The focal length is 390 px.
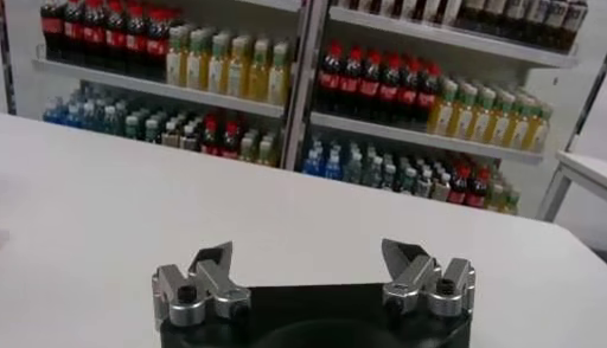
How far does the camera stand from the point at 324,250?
0.457 meters

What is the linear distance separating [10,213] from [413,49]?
4.912 feet

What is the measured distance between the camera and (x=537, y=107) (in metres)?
1.408

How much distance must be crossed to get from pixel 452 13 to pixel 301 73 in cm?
55.8

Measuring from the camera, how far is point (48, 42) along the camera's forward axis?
1.419 m

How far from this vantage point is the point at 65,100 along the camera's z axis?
172.0 centimetres

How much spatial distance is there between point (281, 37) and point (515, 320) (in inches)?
59.34

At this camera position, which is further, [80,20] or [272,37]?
[272,37]

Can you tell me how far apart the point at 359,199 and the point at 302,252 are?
0.192 m

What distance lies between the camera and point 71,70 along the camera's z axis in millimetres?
1396

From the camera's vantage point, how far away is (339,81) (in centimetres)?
140.7

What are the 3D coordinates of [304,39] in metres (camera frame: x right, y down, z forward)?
(0.003, -0.426, 1.267)

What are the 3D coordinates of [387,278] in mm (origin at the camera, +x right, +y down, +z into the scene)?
(92, 115, 425)

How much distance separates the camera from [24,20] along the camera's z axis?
155.9 cm

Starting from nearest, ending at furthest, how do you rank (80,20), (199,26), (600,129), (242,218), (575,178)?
(242,218) < (575,178) < (80,20) < (199,26) < (600,129)

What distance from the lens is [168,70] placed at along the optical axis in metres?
1.415

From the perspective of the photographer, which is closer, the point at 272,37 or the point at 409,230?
the point at 409,230

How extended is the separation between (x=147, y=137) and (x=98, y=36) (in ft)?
1.230

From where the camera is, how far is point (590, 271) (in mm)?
521

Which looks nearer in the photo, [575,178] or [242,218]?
[242,218]

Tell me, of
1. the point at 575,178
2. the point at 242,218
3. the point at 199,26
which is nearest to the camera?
the point at 242,218

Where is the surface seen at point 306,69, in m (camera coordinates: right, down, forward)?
(0.011, -0.336, 1.280)

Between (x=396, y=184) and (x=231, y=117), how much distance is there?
27.89 inches
